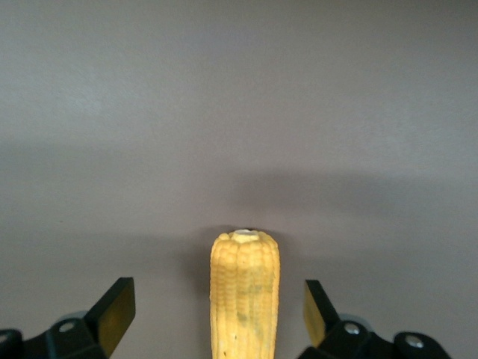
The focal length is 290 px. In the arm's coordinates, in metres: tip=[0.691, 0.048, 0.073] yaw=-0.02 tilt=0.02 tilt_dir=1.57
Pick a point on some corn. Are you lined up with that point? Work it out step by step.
Corn: at (244, 254)
Spot straight below the gripper: (224, 261)
Gap right in the picture ~ 0.014 m
Gap up in the picture ~ 0.005 m
Picture right, in the arm's axes = (cos(yaw), sin(yaw)) = (cos(-0.02), sin(-0.02)) = (1.000, -0.020)
Picture up, in the arm's axes = (-sin(yaw), cos(yaw)) = (0.020, 1.000)
Move = gap right * picture right + gap up * picture up = 0.014 * (1.000, -0.020) + 0.005 * (0.020, 1.000) = (0.014, 0.005) m
Target = tip + move = (0.691, 0.048) + (0.014, 0.005) = (0.705, 0.053) m
Distance to move = sqrt(0.014**2 + 0.005**2) = 0.015 m
Lined up (within 0.02 m)? 0.015 < 0.02, so yes
